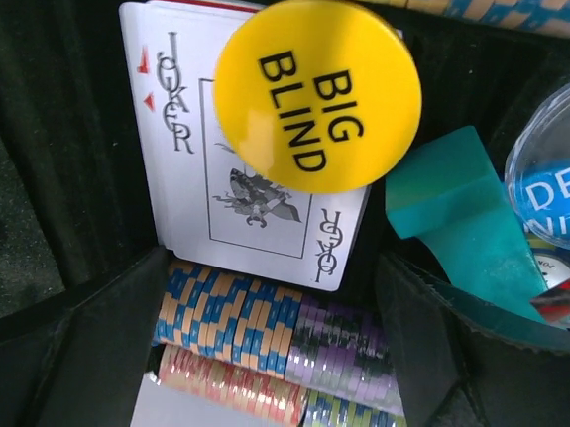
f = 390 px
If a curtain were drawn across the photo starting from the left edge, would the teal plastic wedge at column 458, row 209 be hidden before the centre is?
no
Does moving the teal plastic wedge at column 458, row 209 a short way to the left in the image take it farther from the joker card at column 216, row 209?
no
